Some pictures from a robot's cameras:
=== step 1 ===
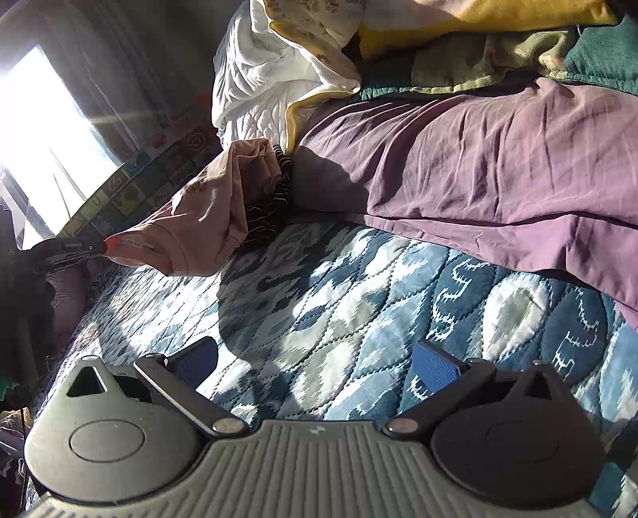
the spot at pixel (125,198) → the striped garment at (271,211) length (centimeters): 143
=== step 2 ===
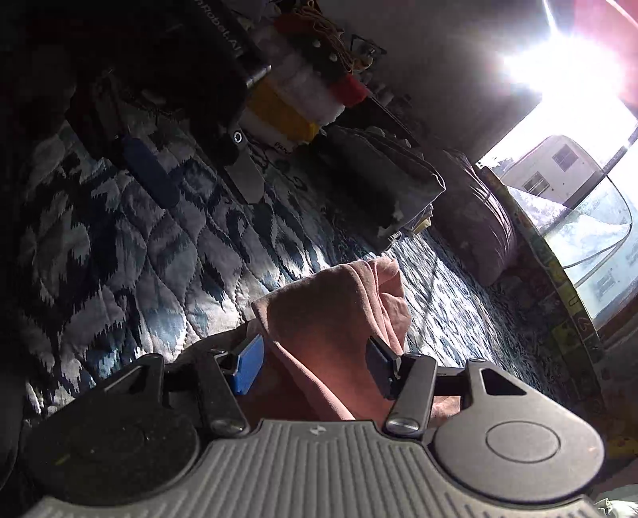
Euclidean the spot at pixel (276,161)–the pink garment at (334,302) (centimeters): 35
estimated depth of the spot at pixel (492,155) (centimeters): 148
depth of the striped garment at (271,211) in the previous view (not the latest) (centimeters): 43
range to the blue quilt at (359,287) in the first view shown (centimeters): 25
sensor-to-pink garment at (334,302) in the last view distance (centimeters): 20
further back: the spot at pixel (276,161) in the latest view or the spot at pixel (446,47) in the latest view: spot at pixel (446,47) in the latest view
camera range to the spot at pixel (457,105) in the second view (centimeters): 160
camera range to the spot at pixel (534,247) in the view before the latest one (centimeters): 16
